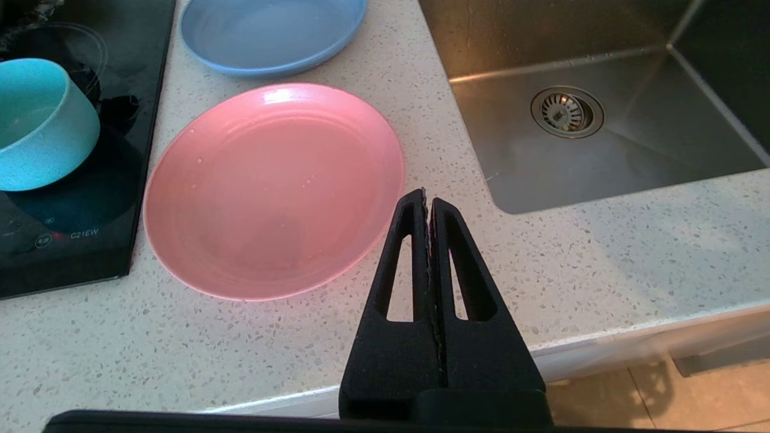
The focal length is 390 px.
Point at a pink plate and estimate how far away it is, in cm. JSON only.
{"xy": [277, 185], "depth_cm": 31.4}
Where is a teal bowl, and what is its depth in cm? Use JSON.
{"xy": [36, 85], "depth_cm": 33.1}
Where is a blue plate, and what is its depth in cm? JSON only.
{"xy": [257, 38], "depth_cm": 41.8}
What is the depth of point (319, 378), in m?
0.242
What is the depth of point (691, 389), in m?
0.948
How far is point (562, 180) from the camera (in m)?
0.556
